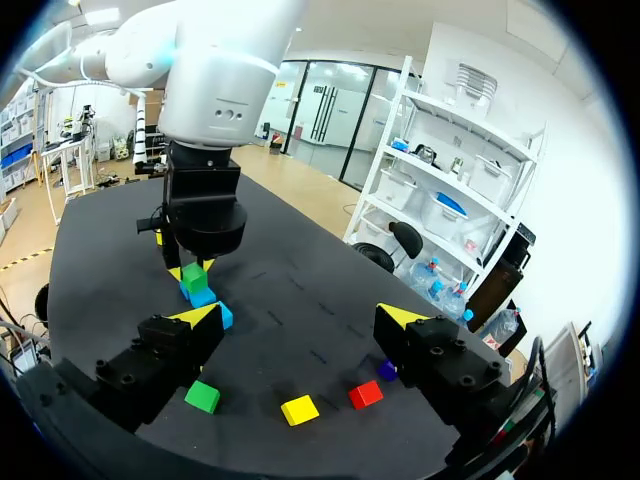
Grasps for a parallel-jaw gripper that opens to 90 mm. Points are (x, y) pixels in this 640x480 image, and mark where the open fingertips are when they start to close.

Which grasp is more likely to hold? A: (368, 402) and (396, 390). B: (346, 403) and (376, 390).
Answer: B

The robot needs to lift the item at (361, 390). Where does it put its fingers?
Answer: [[354, 381], [366, 414]]

